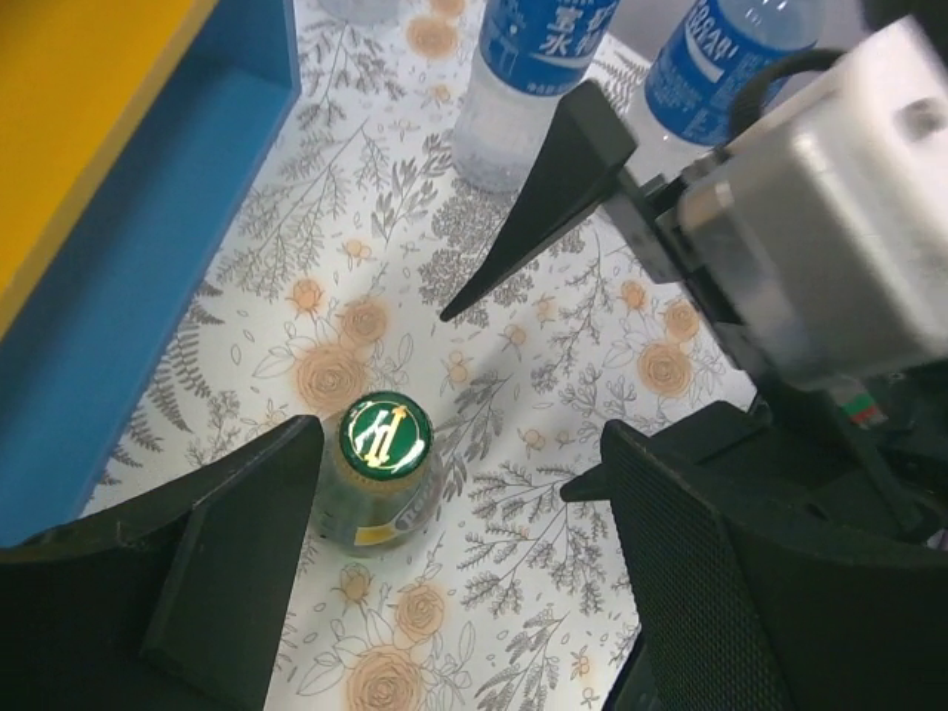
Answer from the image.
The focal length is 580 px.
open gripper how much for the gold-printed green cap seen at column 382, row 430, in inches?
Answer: 1.0 inches
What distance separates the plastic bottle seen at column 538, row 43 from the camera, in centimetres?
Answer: 28.9 centimetres
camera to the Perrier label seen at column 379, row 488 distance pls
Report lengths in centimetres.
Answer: 16.0 centimetres
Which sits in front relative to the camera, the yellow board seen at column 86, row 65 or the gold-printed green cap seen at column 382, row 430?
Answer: the gold-printed green cap
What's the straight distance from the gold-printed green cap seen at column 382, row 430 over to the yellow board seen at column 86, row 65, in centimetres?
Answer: 19.2 centimetres
